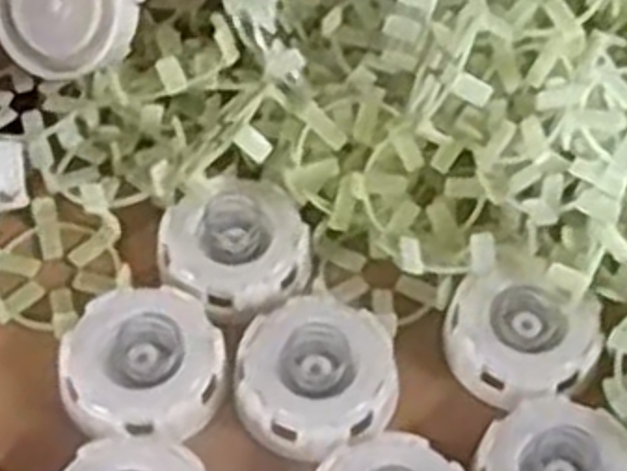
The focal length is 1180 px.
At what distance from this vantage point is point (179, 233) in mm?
476

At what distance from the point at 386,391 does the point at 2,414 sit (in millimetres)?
144

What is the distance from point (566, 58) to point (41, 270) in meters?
0.227

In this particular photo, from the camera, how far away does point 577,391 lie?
450 millimetres

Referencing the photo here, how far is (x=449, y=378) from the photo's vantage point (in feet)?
1.539

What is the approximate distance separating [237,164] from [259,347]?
0.097 metres

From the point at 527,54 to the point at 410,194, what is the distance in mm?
74

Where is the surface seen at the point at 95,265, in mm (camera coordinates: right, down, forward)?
(-89, 12, 491)

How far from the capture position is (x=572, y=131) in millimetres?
441

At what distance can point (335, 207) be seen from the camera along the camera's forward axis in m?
0.487

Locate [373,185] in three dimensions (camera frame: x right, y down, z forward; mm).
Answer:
(24, -20, 474)

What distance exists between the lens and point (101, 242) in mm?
497

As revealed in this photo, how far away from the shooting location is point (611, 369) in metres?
0.450

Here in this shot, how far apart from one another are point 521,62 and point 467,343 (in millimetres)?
116

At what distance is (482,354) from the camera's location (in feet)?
1.490

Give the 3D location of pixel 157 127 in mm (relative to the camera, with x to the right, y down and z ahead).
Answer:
(-67, -47, 512)

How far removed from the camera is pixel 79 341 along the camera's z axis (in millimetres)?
450
